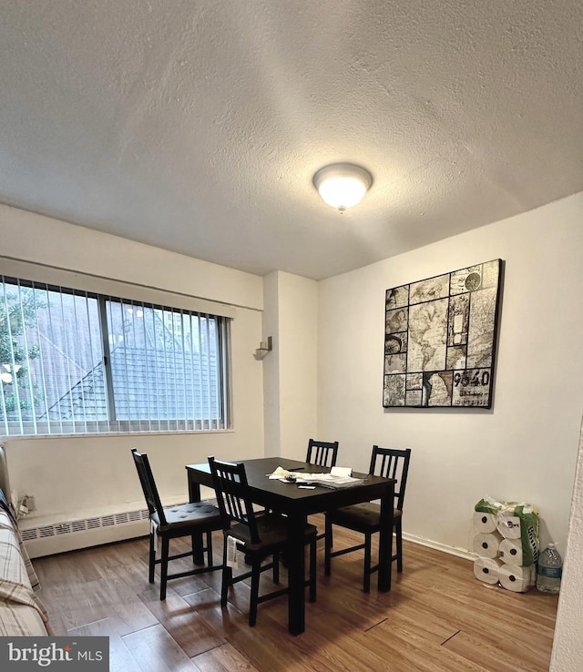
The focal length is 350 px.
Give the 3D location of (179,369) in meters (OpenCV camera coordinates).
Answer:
(-1.13, 0.34, 3.55)

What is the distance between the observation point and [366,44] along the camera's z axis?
1.30m

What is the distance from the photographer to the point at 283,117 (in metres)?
1.66

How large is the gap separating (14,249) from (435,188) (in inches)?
119

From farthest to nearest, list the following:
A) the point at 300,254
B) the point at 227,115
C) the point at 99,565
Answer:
the point at 300,254
the point at 99,565
the point at 227,115

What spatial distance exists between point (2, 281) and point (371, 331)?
3.16 metres

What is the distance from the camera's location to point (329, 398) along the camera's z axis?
13.0 ft

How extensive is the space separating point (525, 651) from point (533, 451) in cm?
116

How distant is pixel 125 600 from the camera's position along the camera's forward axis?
2066 mm

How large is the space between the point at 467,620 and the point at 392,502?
675 mm

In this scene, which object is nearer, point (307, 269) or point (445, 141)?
point (445, 141)

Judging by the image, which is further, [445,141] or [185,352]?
[185,352]

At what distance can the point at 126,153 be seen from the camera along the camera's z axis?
1922 mm

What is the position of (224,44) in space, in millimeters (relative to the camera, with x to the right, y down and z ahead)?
(-250, -1089, 1302)

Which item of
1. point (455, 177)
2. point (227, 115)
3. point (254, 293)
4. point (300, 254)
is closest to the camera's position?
point (227, 115)

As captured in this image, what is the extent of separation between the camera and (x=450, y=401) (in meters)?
2.84

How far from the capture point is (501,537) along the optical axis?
7.59 feet

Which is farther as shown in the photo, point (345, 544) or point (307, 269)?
point (307, 269)

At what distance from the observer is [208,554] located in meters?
2.46

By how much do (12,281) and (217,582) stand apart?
266 centimetres

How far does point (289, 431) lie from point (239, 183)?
2.62m

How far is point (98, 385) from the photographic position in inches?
120

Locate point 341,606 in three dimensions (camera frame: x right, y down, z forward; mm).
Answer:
(288, 1574, 2027)
